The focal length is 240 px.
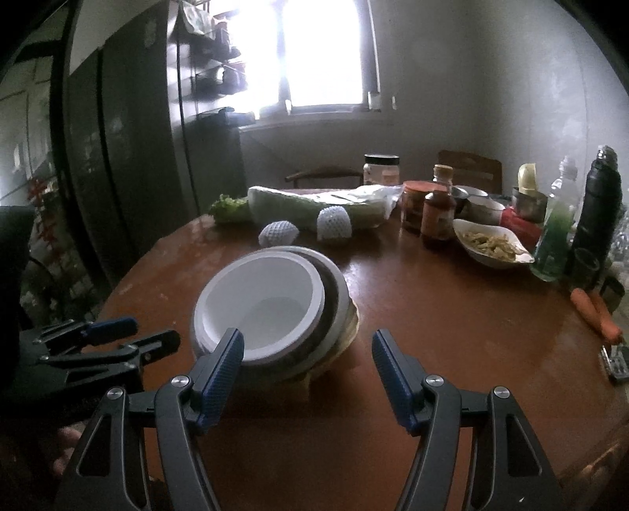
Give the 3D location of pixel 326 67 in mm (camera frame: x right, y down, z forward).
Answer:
(102, -1230, 1108)

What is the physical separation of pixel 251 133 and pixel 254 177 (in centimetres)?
28.4

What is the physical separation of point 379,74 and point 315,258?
1.377 meters

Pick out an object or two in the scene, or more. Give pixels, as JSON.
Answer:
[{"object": "carrot", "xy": [594, 315]}, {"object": "bright window", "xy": [322, 55]}]

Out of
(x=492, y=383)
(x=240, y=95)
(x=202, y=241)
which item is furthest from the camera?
(x=240, y=95)

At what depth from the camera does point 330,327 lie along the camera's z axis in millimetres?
174

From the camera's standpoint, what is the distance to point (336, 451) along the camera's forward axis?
15.1 cm

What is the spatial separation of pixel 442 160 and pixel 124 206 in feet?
5.382

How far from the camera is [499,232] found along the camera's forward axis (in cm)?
40.1

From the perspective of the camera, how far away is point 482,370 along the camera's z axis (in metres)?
0.192

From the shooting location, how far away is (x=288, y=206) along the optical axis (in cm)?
45.7

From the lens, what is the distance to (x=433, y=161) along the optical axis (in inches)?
47.26

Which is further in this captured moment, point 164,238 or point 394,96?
point 394,96

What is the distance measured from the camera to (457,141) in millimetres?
1103

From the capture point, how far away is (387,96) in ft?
3.486

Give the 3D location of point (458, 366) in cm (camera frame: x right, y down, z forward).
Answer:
(15.4, 10.1, 20.3)

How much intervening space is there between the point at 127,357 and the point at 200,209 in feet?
3.316

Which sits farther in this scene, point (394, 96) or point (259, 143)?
point (259, 143)
